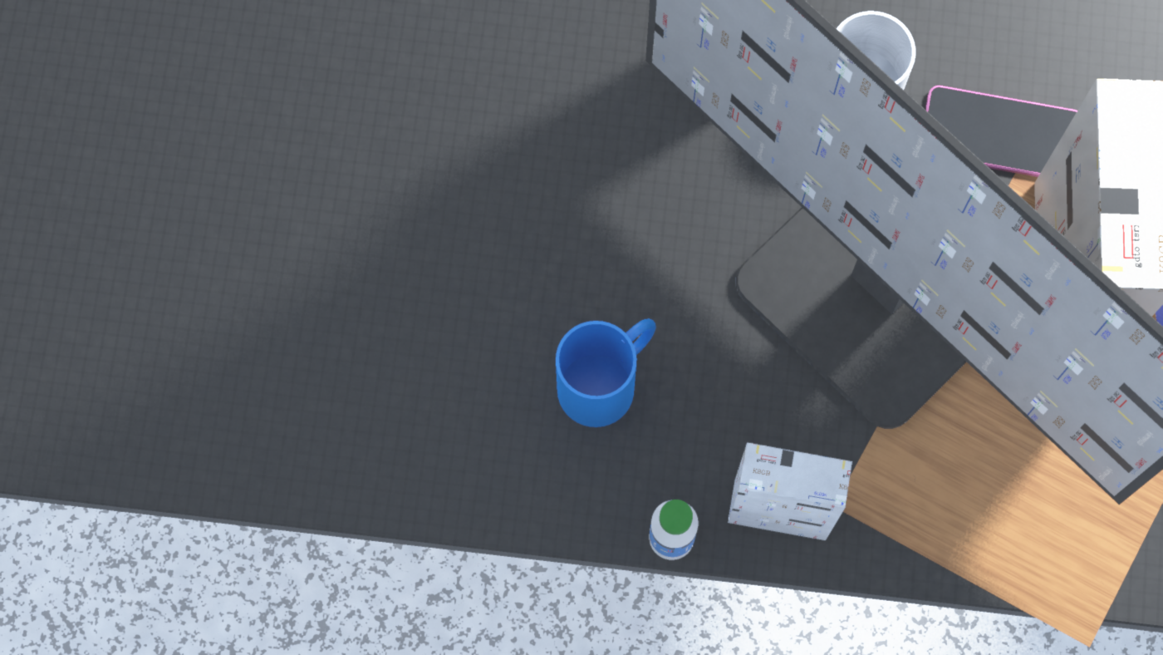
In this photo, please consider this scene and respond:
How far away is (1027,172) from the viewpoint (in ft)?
7.07

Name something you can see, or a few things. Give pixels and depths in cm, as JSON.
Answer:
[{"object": "bottle", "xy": [673, 529], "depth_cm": 195.6}]

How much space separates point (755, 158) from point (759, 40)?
9.70 inches

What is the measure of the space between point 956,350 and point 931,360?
0.09m

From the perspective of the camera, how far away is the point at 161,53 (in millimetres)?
2198

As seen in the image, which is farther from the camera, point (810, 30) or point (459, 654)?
point (459, 654)

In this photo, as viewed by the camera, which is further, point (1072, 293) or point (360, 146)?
point (360, 146)

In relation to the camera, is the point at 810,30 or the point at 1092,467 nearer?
the point at 810,30

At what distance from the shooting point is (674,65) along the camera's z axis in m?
2.04

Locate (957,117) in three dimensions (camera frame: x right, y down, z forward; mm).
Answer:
(373, -208, 2168)

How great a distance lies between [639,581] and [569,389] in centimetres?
95.1

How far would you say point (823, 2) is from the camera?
221.2 centimetres

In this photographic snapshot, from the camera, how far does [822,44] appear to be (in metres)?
1.72

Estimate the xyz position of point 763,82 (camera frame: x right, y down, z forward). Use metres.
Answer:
(0.157, -0.211, 1.888)

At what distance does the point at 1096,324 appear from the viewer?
5.601 feet

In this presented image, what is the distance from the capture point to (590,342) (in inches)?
81.31

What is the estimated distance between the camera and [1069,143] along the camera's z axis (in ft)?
6.56

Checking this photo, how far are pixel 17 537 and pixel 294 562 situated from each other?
37.2 cm
